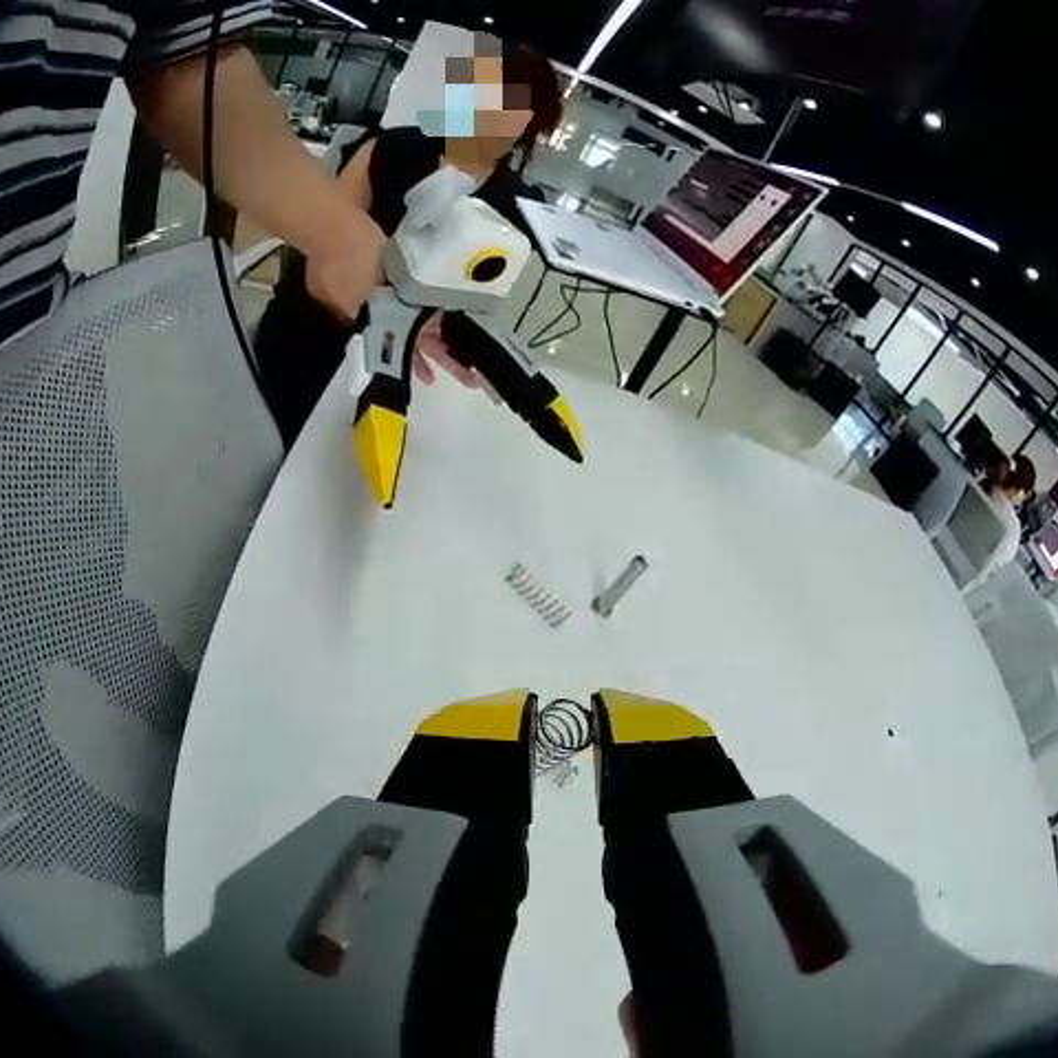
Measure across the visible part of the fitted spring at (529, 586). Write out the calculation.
Physical span ≈ 5.3 cm
Opposite edges: (511, 568), (562, 620)
Apparent span = √((562 − 511)² + (620 − 568)²) = 73 px
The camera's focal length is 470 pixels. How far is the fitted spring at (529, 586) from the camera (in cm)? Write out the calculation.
Depth = focal length × physical span ÷ apparent span = 470 × 5.3 ÷ 73 = 34.1 cm
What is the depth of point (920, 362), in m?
3.767
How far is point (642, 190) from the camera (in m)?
3.998
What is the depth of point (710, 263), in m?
0.593
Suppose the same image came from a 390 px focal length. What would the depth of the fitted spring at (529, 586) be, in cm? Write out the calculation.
Depth = focal length × physical span ÷ apparent span = 390 × 5.3 ÷ 73 = 28.3 cm
